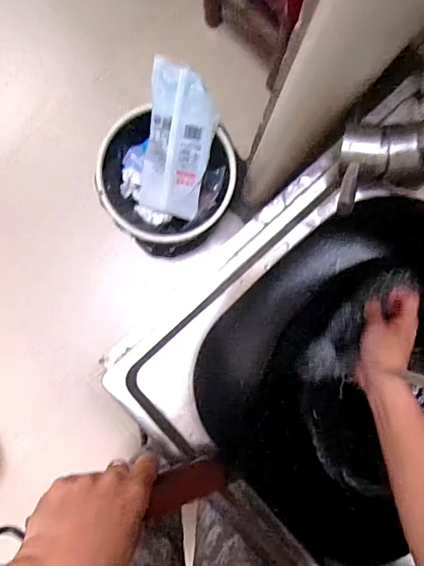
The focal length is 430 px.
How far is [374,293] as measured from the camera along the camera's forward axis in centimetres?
48.8

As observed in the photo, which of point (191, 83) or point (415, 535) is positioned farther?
point (191, 83)

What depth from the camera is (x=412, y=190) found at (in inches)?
15.20

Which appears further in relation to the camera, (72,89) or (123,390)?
(72,89)

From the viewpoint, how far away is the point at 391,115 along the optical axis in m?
0.380

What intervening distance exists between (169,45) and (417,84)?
842 mm

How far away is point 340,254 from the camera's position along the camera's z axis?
1.790ft

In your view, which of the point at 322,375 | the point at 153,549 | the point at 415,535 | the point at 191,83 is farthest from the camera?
the point at 191,83

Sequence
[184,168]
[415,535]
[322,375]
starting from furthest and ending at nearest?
[184,168]
[322,375]
[415,535]

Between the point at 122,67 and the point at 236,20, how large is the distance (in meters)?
0.297

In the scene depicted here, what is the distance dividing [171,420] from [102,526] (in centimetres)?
11.9

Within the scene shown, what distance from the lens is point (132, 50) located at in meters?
1.036

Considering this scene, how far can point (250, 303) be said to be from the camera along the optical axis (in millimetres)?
562

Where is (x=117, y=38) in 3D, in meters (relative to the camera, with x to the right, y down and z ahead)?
(-0.225, -0.583, 1.024)

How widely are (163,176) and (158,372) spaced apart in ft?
1.682

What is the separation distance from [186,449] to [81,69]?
3.147 ft

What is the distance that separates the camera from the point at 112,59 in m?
1.033

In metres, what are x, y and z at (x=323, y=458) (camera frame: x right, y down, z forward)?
(0.134, 0.211, 0.515)

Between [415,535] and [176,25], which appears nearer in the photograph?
[415,535]

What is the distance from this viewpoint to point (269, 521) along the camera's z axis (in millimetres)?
396

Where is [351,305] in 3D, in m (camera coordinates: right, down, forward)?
(0.166, 0.027, 0.512)

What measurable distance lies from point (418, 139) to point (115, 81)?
0.928 meters

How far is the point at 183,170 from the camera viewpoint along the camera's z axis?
0.812 metres
